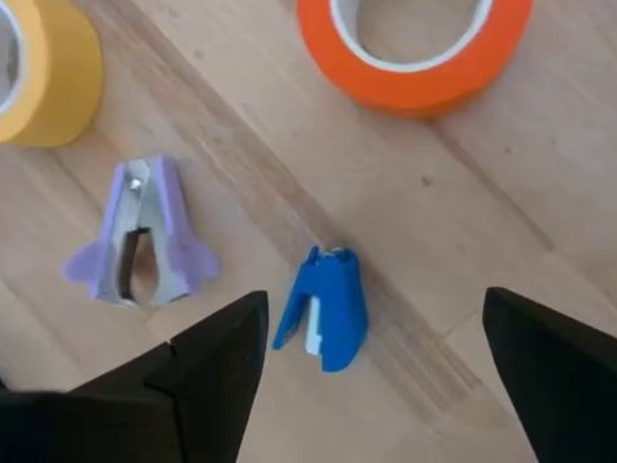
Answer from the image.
**Question:** Which way should the lilac staple remover slide to get closer to the centre of the photo, left or right?
**Answer:** right

**Question:** Suppose a detector swapped the horizontal pixel positions of the blue stapler and the lilac staple remover, with x growing rightward. Would the x-value it gives the blue stapler be too small or too large?
**Answer:** too small

